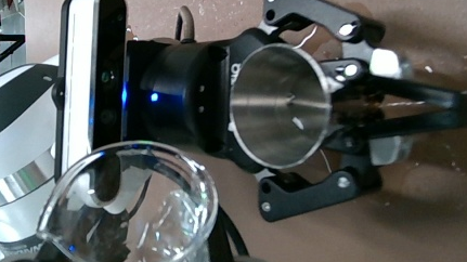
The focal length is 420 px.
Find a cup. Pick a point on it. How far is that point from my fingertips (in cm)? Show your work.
Where the fingertips would meet: at (144, 235), depth ~ 16.4 cm
Cup: at (131, 211), depth ~ 15.4 cm
Forward = object depth - fingertip depth = 15.4 - 16.4 = -1.0 cm
Right of the fingertips ~ -0.4 cm
Down from the fingertips ~ -1.2 cm
Total distance = sqrt(forward**2 + right**2 + down**2) = sqrt((-1.0)**2 + (-0.4)**2 + (-1.2)**2) = 1.6 cm
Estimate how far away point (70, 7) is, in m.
0.208
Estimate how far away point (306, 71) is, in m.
0.186
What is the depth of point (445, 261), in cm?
23.3
